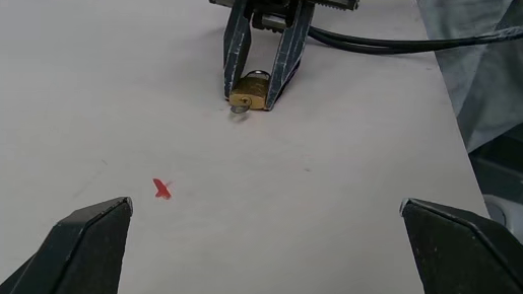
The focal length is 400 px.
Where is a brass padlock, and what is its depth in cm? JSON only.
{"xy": [248, 94], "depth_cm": 24.3}
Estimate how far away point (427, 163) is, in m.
0.218
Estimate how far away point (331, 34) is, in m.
0.303
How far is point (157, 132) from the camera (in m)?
0.226
